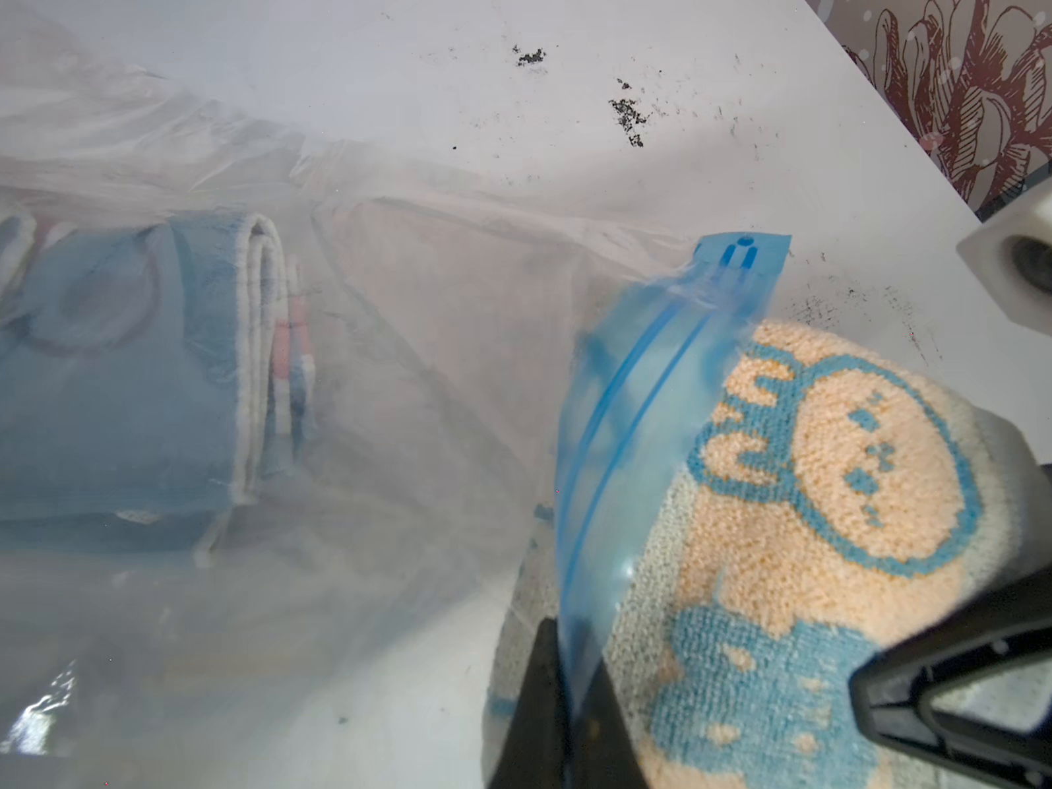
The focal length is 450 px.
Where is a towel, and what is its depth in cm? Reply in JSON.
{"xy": [113, 413], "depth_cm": 19.4}
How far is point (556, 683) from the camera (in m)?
0.076
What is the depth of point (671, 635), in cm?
10.0
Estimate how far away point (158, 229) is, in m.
0.222
